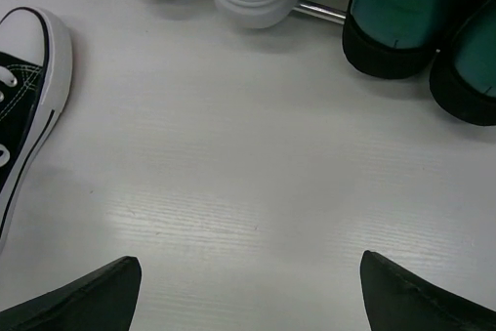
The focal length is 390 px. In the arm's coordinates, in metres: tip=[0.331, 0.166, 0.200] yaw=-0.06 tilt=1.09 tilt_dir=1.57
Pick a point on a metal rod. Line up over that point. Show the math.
Metal rod: pixel (333, 15)
Going straight down, the gripper lands at: (283, 281)
Offset right in the image ~ 0.050 m
Offset up in the image ~ 0.215 m
Image right, in the arm's axes = (cos(yaw), sin(yaw)) = (cos(-0.06), sin(-0.06)) = (0.998, -0.060)
Image up, in the arm's axes = (-sin(yaw), cos(yaw)) = (0.060, 0.998)
Move = offset right * image right + offset up * image up = 0.050 * (0.998, -0.060) + 0.215 * (0.060, 0.998) = (0.063, 0.212) m
Goal = tip + move = (0.331, 0.166) + (0.063, 0.212) = (0.394, 0.378) m
Distance to move = sqrt(0.063**2 + 0.212**2) = 0.221 m
Already lined up (within 0.02 m)? 0.221 >= 0.02, so no
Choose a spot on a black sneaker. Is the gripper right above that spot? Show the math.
Black sneaker: pixel (5, 106)
Going straight down, the gripper lands at: (283, 281)
Offset right in the image ~ -0.236 m
Offset up in the image ~ 0.152 m
Image right, in the arm's axes = (cos(yaw), sin(yaw)) = (cos(-0.06), sin(-0.06)) = (0.998, -0.060)
Image up, in the arm's axes = (-sin(yaw), cos(yaw)) = (0.060, 0.998)
Move = offset right * image right + offset up * image up = -0.236 * (0.998, -0.060) + 0.152 * (0.060, 0.998) = (-0.226, 0.166) m
Goal = tip + move = (0.331, 0.166) + (-0.226, 0.166) = (0.105, 0.332) m
Distance to move = sqrt((-0.226)**2 + 0.166**2) = 0.280 m
Lined up (within 0.02 m)? 0.280 >= 0.02, so no
